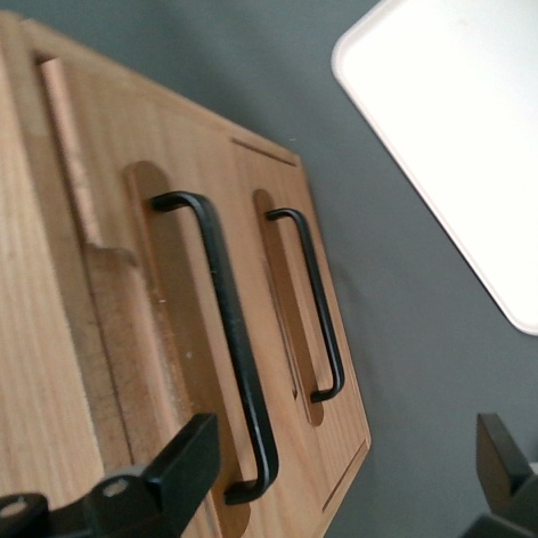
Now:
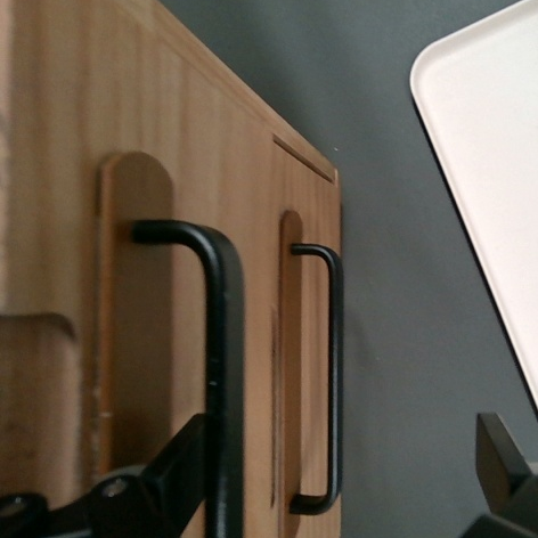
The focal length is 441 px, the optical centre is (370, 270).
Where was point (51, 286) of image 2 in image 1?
[119, 234]
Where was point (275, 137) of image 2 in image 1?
[233, 138]
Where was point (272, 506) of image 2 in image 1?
[296, 396]
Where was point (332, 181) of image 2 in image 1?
[294, 165]
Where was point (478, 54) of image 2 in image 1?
[381, 33]
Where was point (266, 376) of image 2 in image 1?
[266, 303]
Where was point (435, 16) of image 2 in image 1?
[342, 12]
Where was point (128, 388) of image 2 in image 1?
[171, 289]
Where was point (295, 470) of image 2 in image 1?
[310, 374]
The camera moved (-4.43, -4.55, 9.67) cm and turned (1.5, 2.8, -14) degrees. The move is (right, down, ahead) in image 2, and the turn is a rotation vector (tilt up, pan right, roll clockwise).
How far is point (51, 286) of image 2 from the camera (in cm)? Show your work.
Match in image 1: (119, 234)
Lens distortion: small
Corrected for the turn = (119, 234) rotated by (-1.5, -2.8, 14) degrees = (106, 181)
Disparity in y = 181 - 286 = -105 px
Pixels from centre = 181 - 270 = -89 px
Depth = (focal length * move down - pixels from centre * move ahead) / disparity = (441 * (-4.55) - (-89) * 9.67) / (-105) = (-2006.55 - (-860.63)) / (-105) = -1145.92 / (-105) = 10.9 cm
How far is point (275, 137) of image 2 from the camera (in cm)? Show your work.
Match in image 1: (233, 138)
Lens distortion: small
Corrected for the turn = (233, 138) rotated by (-1.5, -2.8, 14) degrees = (246, 117)
Disparity in x = 246 - 275 = -29 px
Pixels from centre = 246 - 370 = -124 px
Depth = (focal length * move right - pixels from centre * move ahead) / disparity = (441 * (-4.43) - (-124) * 9.67) / (-29) = (-1953.63 - (-1199.08)) / (-29) = -754.55 / (-29) = 26.0 cm
